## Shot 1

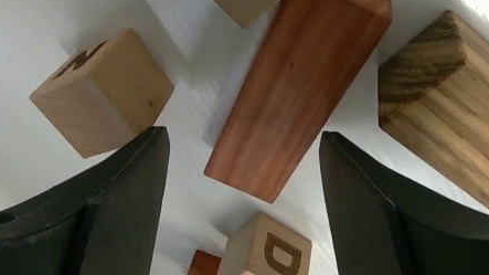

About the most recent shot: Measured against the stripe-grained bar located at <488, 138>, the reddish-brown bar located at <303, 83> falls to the left in the image.
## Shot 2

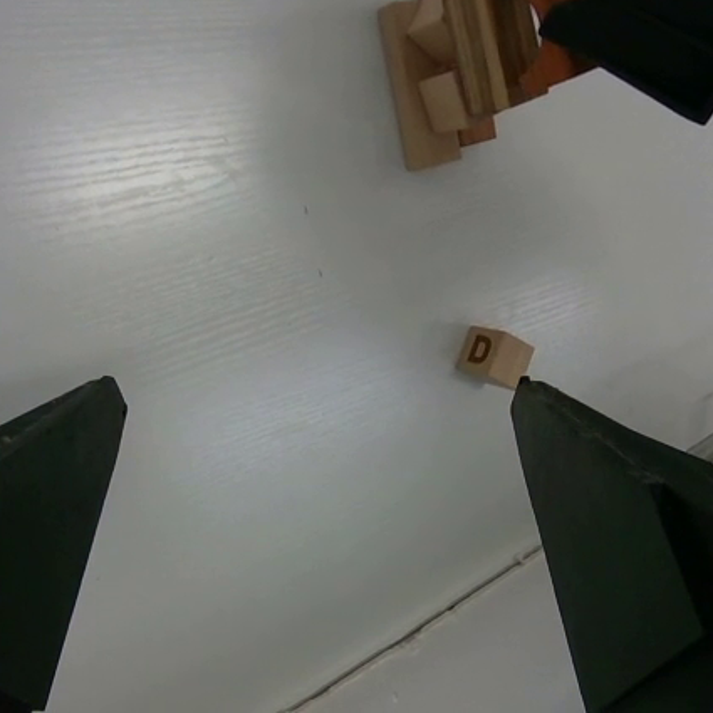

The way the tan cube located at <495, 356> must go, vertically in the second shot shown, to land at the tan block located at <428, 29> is up.
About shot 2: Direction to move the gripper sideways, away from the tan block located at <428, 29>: left.
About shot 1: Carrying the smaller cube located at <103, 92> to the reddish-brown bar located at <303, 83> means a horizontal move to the right in the frame.
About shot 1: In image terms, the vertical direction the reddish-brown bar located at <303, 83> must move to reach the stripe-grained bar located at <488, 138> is down.
